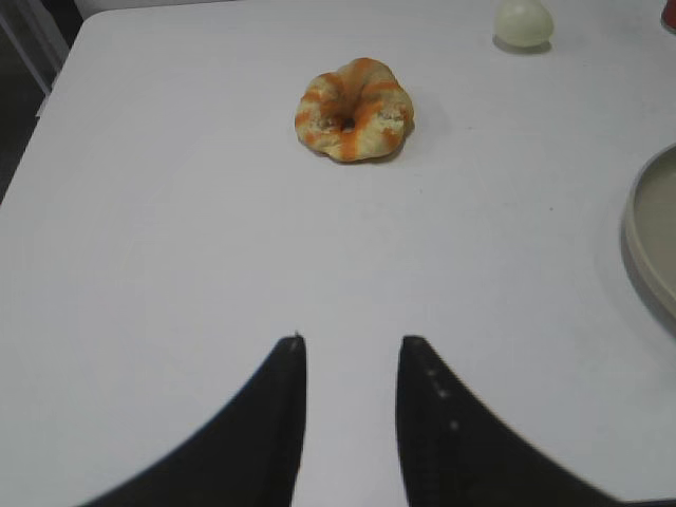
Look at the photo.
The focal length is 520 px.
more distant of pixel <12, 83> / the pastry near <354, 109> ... pixel <12, 83>
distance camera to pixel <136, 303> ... 35.4cm
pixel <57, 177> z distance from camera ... 42.6cm
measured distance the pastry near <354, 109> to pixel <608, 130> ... 21.7cm
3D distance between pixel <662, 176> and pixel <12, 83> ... 208.3cm
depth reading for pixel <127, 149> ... 44.7cm
